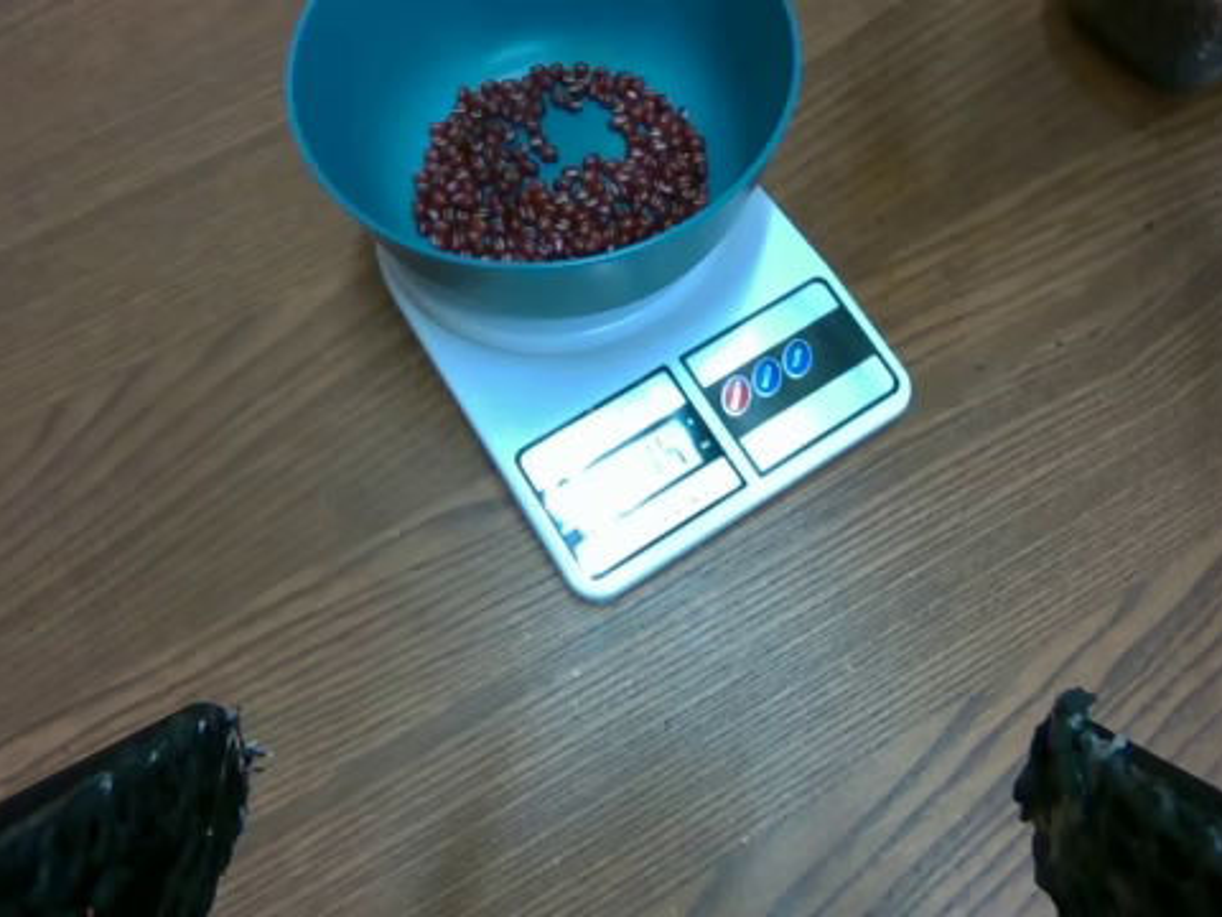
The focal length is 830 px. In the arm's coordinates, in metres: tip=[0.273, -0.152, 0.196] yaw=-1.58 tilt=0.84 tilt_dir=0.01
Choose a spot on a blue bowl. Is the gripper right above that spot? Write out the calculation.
Blue bowl: at (385, 54)
Spot straight below the gripper: (652, 783)
Error right in the image ≈ -0.100 m
Error up in the image ≈ 0.247 m
Image right, in the arm's axes = (cos(yaw), sin(yaw)) = (cos(-1.58), sin(-1.58)) = (-0.009, -1.000)
Image up, in the arm's axes = (-sin(yaw), cos(yaw)) = (1.000, -0.009)
Move = error right · image right + error up · image up = -0.100 · (-0.009, -1.000) + 0.247 · (1.000, -0.009) = (0.248, 0.098) m
Target = tip + move = (0.273, -0.152) + (0.248, 0.098) = (0.521, -0.054) m
Length of the move = √(0.248² + 0.098²) = 0.267 m
Lined up (within 0.02 m)? 0.267 ≥ 0.02, so no
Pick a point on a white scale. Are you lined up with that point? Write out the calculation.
White scale: at (658, 408)
Spot straight below the gripper: (652, 783)
Error right in the image ≈ 0.001 m
Error up in the image ≈ 0.131 m
Image right, in the arm's axes = (cos(yaw), sin(yaw)) = (cos(-1.58), sin(-1.58)) = (-0.009, -1.000)
Image up, in the arm's axes = (-sin(yaw), cos(yaw)) = (1.000, -0.009)
Move = error right · image right + error up · image up = 0.001 · (-0.009, -1.000) + 0.131 · (1.000, -0.009) = (0.131, -0.002) m
Target = tip + move = (0.273, -0.152) + (0.131, -0.002) = (0.404, -0.154) m
Length of the move = √(0.131² + (-0.002)²) = 0.131 m
Lined up (within 0.02 m)? 0.131 ≥ 0.02, so no
